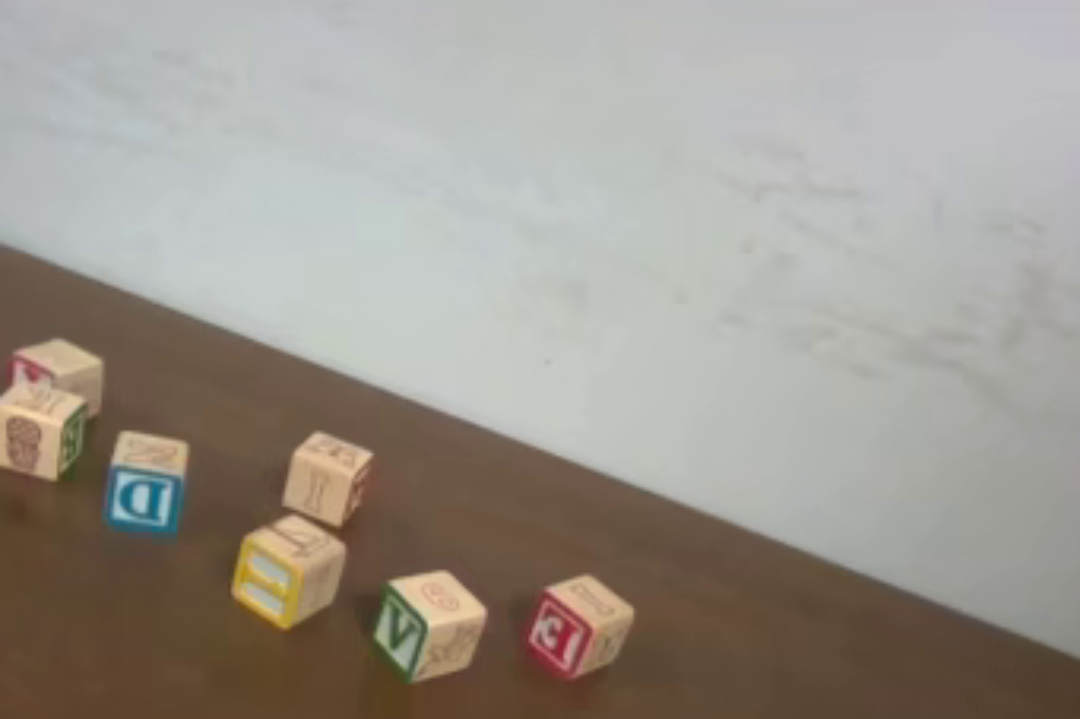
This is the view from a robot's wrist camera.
Do you know how wide the light-wood block at (578, 628) is? Tell me briefly.
Best guess: 39 millimetres.
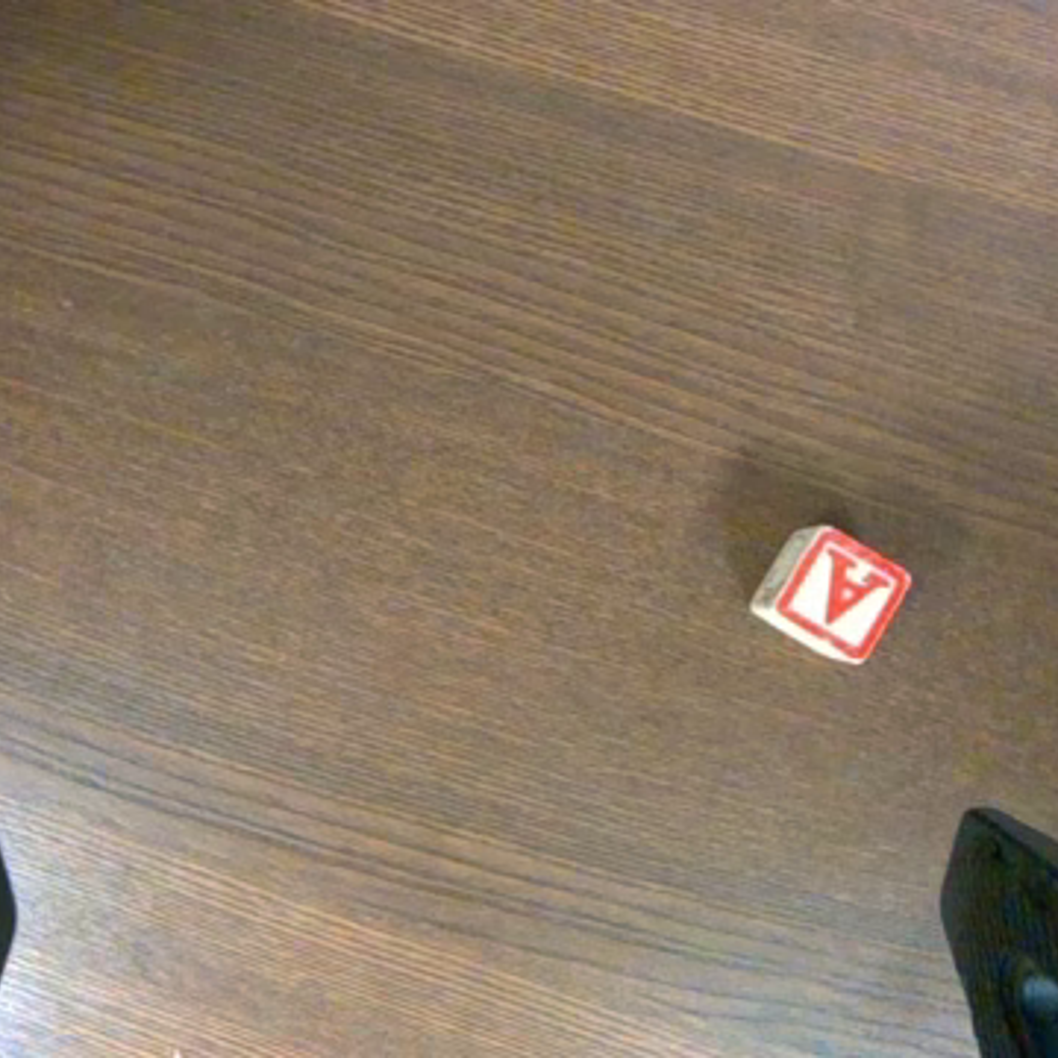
Do you know how wide the cube at (830, 592) is? Tell me briefly.
Best guess: 35 millimetres.
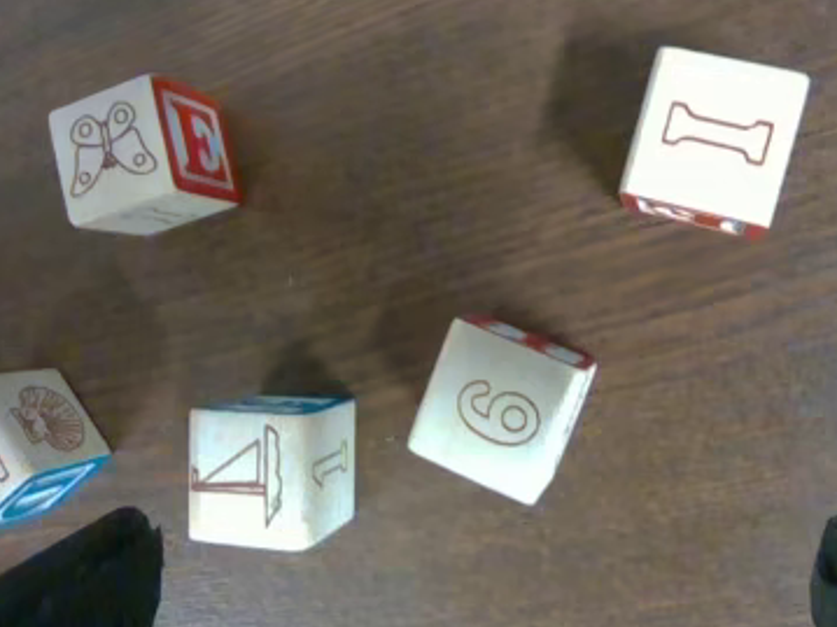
Do you know how wide the block at (514, 381) is? Tell me briefly.
Best guess: 31 millimetres.
